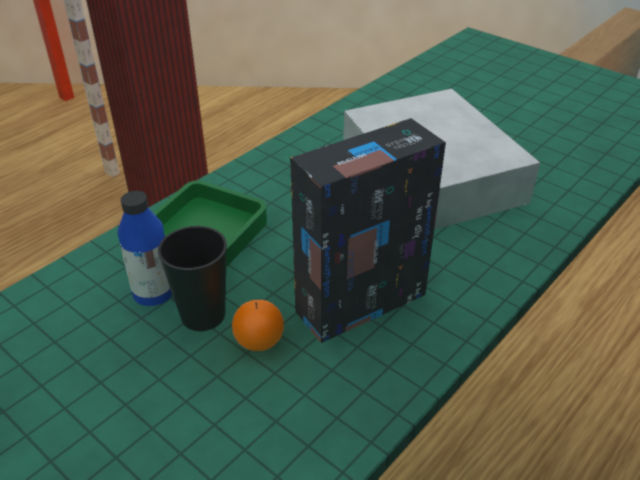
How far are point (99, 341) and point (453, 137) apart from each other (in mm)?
589

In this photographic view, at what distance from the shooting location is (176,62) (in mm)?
2067

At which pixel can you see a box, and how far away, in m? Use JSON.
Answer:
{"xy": [364, 225], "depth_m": 0.745}

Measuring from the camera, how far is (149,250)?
0.819 m

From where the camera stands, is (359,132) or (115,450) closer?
(115,450)

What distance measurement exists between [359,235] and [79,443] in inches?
14.50

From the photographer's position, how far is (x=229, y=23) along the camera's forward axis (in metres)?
3.030

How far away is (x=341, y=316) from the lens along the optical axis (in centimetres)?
81.6

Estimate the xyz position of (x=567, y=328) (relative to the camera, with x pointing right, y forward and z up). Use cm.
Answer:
(73.4, 203.3, -26.2)

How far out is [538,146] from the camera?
3.826 ft

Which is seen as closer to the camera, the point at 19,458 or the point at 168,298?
the point at 19,458

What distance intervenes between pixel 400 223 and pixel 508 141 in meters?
0.350

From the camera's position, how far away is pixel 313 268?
30.12 inches

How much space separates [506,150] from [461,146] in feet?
0.216

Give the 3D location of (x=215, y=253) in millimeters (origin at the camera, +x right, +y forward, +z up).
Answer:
(-126, 830, -16)

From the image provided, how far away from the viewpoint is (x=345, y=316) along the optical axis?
0.820 m

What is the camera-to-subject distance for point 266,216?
99.8 centimetres

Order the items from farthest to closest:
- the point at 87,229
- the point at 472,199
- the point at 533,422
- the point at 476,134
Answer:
the point at 87,229 > the point at 533,422 > the point at 476,134 > the point at 472,199
